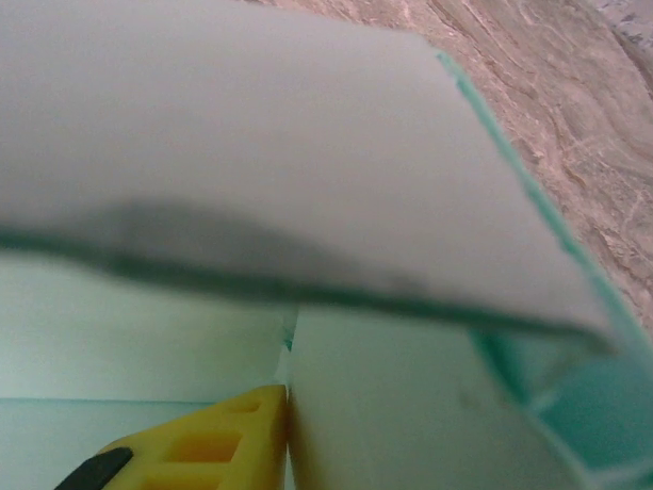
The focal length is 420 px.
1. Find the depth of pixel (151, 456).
Roughly 2.5 inches
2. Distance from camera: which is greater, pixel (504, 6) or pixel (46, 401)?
Pixel (504, 6)
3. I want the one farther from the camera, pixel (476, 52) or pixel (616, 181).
Pixel (616, 181)
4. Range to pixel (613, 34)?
Roughly 15.9 inches
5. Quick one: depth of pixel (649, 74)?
Roughly 16.7 inches
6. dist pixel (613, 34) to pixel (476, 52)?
Roughly 8.1 inches
